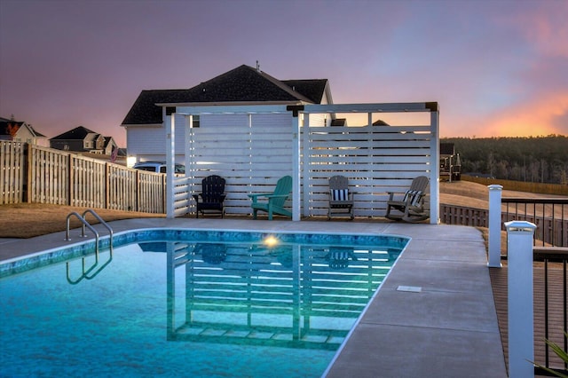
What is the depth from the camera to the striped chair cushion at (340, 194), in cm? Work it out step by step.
Edges: (331, 195), (348, 195)
Real size across the line of sight ≈ 37.2 cm
Apparent size = 348 - 331 = 17 px
Focal length ≈ 630 px
Depth = focal length * real size / apparent size = 630 * 37.2 / 17 = 1378.6 cm
